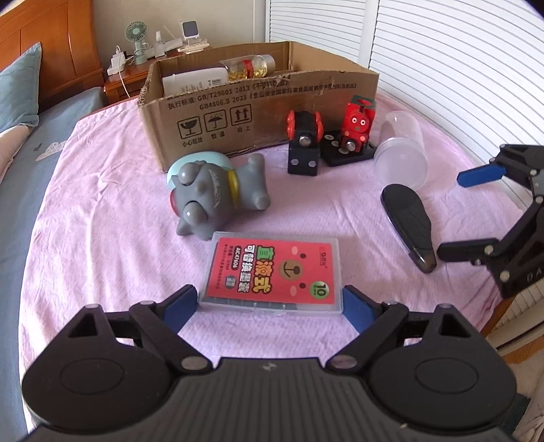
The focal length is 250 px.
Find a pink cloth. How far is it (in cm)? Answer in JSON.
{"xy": [104, 244], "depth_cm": 18.0}
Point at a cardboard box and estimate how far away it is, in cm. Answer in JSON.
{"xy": [238, 117], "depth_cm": 21.6}
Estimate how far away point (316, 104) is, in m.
0.232
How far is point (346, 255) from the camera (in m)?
0.175
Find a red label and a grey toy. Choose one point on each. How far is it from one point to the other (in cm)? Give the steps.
Red label: at (269, 270), depth ≈ 15.3 cm
Grey toy: at (210, 192), depth ≈ 16.0 cm
Offset in the image plane ≈ 6.2 cm
Depth offset = 16.0 − 15.3 = 0.7 cm
Distance = √(offset in the image plane² + depth offset²) = √(6.2² + 0.7²) = 6.2 cm
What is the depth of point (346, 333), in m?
0.139
